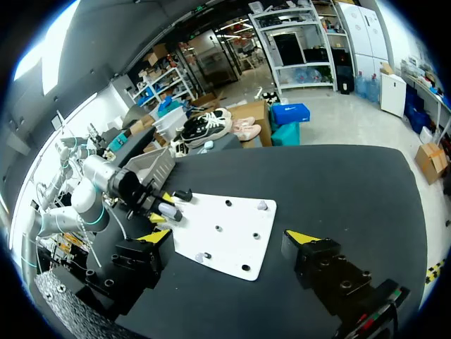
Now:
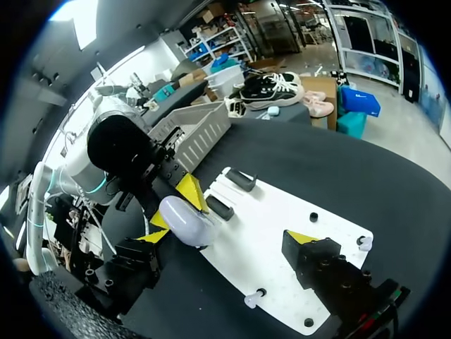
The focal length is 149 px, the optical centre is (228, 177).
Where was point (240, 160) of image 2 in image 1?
[183, 185]
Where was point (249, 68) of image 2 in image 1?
[192, 106]
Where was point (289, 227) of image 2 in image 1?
[216, 213]
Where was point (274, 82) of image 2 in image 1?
[206, 121]
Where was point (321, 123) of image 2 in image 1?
[254, 144]
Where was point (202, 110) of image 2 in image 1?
[153, 156]
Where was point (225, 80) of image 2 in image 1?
[170, 124]
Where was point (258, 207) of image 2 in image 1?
[196, 208]
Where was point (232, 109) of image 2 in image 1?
[177, 150]
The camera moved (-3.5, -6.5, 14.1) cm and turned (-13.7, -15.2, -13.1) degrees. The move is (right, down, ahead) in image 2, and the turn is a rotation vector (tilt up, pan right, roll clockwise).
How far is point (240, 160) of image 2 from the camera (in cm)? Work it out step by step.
Same point in image 1: (183, 185)
Lens distortion: small
Corrected for the turn = (183, 185) rotated by (13.7, 15.2, 13.1) degrees = (227, 144)
Shift in y = 144 - 160 = -16 px
Pixels from centre = 144 - 177 = -33 px
Depth = (focal length * move down - pixels from centre * move ahead) / shift = (149 * (-6.5) - (-33) * 14.1) / (-16) = (-968.5 - (-465.3)) / (-16) = -503.2 / (-16) = 31.4 cm
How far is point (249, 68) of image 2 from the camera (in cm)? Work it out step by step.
Same point in image 1: (192, 106)
Lens distortion: too large to triangulate
Depth by eye ≈ 224.8 cm
